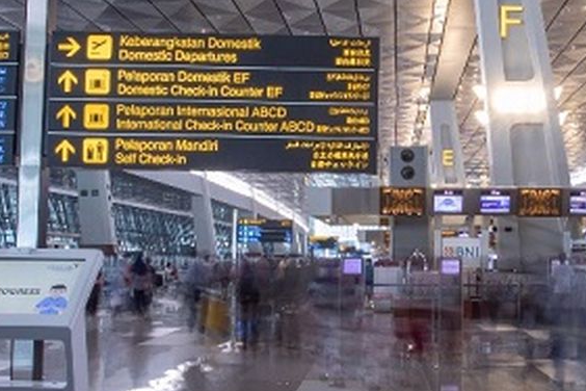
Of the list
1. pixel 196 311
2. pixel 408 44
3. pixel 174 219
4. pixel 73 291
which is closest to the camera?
pixel 73 291

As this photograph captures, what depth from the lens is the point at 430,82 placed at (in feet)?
129

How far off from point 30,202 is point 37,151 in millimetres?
652

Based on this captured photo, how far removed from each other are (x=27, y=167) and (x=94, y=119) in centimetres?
94

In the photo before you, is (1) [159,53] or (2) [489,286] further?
(2) [489,286]

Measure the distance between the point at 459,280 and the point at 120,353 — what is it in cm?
870

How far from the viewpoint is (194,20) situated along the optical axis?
3028cm

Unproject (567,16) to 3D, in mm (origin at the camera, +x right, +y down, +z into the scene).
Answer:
(9302, -6105, 28144)

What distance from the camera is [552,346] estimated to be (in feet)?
49.7

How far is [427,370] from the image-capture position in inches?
482

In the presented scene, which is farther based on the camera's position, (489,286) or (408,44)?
(408,44)

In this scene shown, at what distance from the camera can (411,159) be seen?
89.6 ft

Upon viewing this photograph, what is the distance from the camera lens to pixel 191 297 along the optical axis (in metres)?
29.4

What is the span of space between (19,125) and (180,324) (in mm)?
11470

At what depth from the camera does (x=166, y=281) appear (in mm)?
43361

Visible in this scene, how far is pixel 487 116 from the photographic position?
2079cm

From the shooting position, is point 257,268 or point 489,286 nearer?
point 489,286

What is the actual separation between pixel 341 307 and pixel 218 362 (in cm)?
1056

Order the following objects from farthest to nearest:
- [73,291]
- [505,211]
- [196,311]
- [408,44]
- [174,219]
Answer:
[174,219], [408,44], [196,311], [505,211], [73,291]

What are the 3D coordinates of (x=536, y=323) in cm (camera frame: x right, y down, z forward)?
(586, 309, 1985)

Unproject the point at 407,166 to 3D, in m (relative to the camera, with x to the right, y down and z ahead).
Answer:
(3.68, -0.92, 27.08)

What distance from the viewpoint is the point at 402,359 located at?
1366 centimetres

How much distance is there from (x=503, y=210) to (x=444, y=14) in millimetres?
9691
